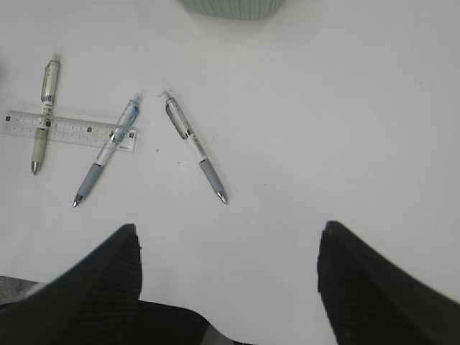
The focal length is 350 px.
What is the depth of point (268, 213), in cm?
39.5
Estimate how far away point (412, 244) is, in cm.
37.8
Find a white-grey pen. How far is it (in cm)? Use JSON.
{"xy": [195, 146], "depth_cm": 40.2}
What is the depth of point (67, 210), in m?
0.41
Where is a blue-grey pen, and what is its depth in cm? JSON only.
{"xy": [106, 151], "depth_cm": 41.0}
